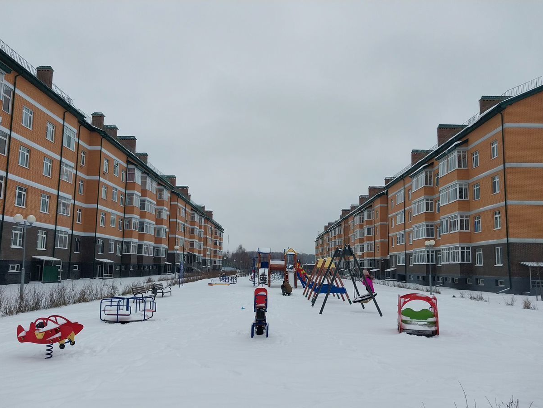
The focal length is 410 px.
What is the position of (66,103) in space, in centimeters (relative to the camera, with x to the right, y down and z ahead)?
(-1572, -771, 3108)

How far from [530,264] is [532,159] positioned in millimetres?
6681

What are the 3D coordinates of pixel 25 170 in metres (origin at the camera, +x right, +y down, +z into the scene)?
(-16.04, -2.19, 26.38)

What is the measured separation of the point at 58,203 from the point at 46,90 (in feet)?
27.4

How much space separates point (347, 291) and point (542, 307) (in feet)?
46.4

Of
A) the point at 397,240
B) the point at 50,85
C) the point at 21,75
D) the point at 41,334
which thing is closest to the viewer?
the point at 41,334

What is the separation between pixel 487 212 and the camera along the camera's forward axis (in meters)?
28.6

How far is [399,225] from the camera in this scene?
4791 centimetres

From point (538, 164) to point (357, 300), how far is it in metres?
18.4

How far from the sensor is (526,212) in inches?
1015

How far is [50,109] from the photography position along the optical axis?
29493mm

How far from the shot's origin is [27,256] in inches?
1049

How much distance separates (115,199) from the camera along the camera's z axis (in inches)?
1607

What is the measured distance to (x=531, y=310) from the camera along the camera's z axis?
16.5 m

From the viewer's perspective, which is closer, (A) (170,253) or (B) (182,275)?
(B) (182,275)

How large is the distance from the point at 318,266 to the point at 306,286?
5.46 m

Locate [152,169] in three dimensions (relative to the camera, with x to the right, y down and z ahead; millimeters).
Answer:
(-15191, -4425, 52005)

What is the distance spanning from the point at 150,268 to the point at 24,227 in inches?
1358

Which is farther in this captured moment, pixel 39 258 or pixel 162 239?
pixel 162 239

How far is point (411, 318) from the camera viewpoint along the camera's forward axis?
11.3 meters

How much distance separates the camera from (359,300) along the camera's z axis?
50.5 feet

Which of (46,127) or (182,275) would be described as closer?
(46,127)

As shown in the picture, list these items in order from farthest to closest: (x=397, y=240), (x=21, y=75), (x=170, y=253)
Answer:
(x=170, y=253) > (x=397, y=240) > (x=21, y=75)
